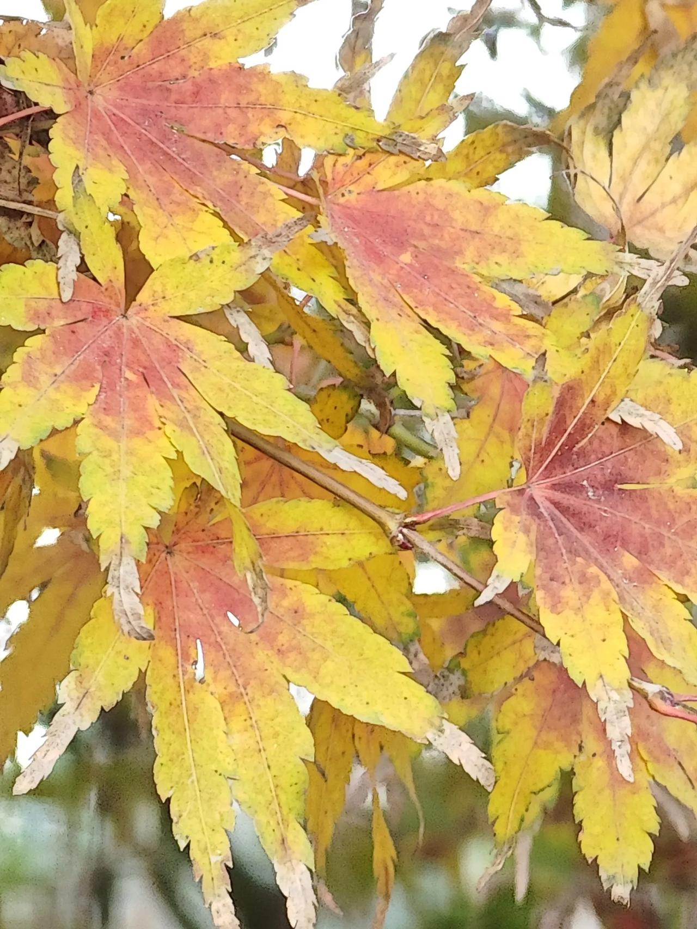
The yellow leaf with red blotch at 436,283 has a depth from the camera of 159mm.
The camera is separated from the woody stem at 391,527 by 157mm.
